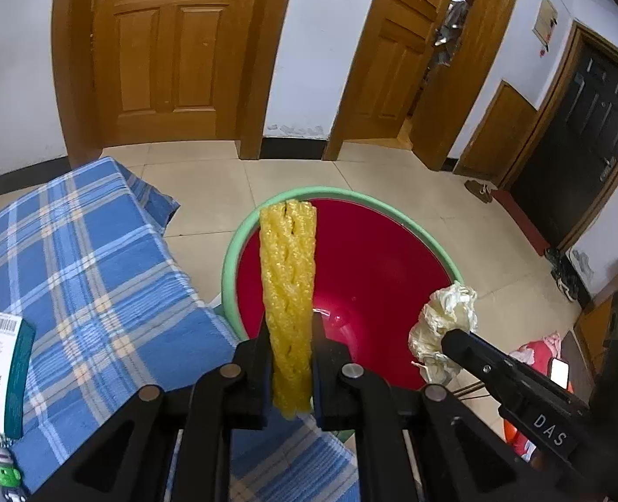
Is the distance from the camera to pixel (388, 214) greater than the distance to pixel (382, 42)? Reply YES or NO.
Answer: NO.
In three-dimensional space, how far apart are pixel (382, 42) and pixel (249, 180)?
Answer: 1.153 m.
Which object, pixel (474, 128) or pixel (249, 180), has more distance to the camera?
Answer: Pixel (474, 128).
